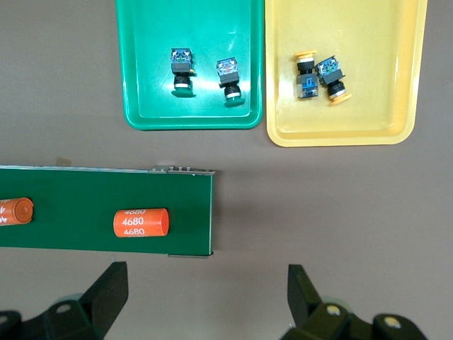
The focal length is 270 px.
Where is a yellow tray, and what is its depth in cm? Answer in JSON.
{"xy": [373, 37], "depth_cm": 48.5}
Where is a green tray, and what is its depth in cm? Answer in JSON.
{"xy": [221, 30], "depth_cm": 49.1}
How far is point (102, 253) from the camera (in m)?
0.578
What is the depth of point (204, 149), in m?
0.533
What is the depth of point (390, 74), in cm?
49.6
